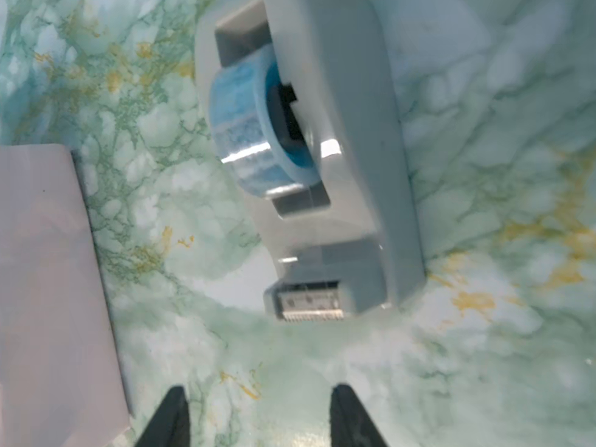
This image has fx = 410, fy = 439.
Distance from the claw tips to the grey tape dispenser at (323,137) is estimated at 7.3 centimeters.
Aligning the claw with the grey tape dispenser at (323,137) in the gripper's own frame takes 2.2 centimeters right and 4.2 centimeters up.
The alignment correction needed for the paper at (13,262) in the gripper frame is 13.7 centimeters left and 5.8 centimeters down.
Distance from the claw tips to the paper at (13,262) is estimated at 19.6 centimeters.
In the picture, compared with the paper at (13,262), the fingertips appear lower.
